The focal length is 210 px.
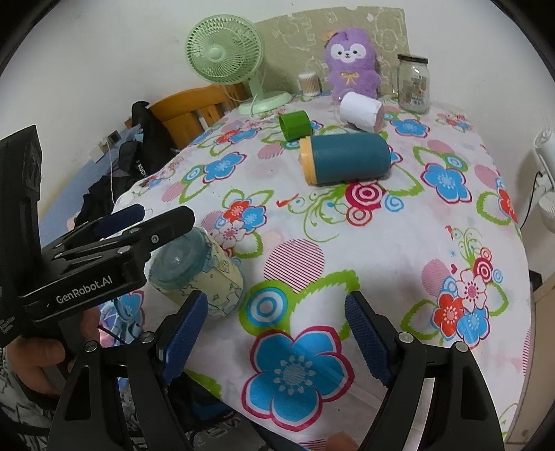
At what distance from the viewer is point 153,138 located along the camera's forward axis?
0.836 meters

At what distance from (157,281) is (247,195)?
18.2cm

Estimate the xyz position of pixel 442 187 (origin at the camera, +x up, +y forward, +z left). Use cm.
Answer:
(6.5, 21.0, -21.6)

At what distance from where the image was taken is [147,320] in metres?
0.205

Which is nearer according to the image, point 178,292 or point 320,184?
point 178,292

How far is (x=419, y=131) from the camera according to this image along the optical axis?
0.297 metres

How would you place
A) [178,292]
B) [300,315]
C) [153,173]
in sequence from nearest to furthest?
1. [178,292]
2. [300,315]
3. [153,173]

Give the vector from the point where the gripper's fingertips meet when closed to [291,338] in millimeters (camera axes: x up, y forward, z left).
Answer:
(-46, 32, -12)

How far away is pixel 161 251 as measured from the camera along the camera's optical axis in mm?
162

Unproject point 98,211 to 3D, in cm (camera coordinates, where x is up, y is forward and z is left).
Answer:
(14.0, 82.8, 92.7)

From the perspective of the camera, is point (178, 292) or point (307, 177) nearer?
point (178, 292)

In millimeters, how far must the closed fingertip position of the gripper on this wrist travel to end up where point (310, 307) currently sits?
59

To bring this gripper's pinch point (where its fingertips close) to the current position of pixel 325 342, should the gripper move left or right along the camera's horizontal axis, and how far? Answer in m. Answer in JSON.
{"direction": "right", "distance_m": 0.038}

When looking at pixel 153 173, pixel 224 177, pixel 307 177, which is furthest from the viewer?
pixel 153 173

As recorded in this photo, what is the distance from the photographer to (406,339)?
2.68 inches

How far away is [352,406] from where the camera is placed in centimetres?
11.4

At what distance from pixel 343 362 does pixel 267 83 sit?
2.529 ft

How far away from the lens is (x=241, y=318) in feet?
0.605

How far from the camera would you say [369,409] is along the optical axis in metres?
0.108

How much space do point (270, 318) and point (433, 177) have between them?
0.269 metres

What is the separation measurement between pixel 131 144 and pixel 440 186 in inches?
46.47

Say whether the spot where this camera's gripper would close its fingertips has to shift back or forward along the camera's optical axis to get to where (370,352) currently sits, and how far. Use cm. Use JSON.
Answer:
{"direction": "back", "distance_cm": 5.3}

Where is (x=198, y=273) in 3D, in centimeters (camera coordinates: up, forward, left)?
(-2.5, 14.4, 5.5)

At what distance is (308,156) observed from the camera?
0.229 meters

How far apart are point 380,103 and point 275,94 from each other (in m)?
0.398

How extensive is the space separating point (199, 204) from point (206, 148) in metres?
0.216
